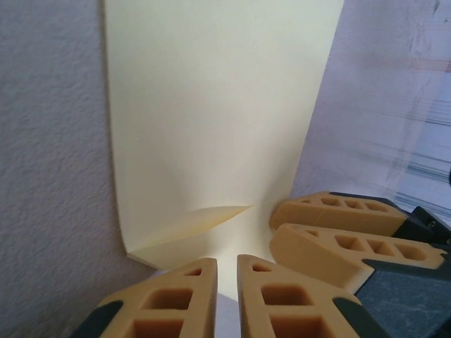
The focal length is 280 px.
Operator: what move, relative to the hand itself, reaches the paper sheet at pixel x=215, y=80
[A] 0.003 m left, 0.059 m down, 0.020 m forward [B] 0.003 m left, 0.059 m up, 0.020 m forward
Robot: B
